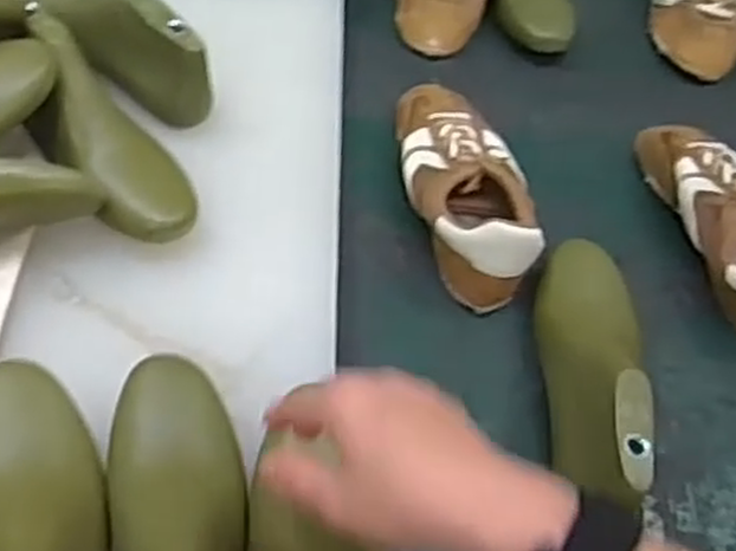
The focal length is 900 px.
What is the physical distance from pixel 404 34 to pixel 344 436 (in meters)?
0.605

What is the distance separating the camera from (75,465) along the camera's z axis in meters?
0.506

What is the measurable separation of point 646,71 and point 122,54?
21.28 inches

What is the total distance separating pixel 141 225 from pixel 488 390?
0.926 feet

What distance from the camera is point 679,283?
2.529ft

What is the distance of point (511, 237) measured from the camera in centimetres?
68.6

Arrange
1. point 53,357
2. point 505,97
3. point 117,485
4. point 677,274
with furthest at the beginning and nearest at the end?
1. point 505,97
2. point 677,274
3. point 53,357
4. point 117,485

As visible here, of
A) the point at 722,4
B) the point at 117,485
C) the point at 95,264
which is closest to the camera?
the point at 117,485

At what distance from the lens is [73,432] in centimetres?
52.0

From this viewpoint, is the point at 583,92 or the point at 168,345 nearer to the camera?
the point at 168,345

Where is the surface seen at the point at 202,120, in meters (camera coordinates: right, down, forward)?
(-0.133, -0.125, 0.708)

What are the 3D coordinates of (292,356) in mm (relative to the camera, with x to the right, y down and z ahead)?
(-52, 55, 610)

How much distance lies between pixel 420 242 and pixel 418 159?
71mm

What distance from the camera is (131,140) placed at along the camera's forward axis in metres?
0.642

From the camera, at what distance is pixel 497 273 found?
27.55 inches

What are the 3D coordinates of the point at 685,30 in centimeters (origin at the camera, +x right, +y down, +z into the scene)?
(32.0, -25.3, 97.2)

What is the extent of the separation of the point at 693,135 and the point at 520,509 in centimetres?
59.2

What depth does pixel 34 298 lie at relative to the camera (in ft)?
1.939

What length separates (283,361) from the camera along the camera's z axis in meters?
0.607

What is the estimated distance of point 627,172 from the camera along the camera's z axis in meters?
0.842

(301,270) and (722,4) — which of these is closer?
(301,270)

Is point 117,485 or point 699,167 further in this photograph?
point 699,167

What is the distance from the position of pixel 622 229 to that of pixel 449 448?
1.594ft
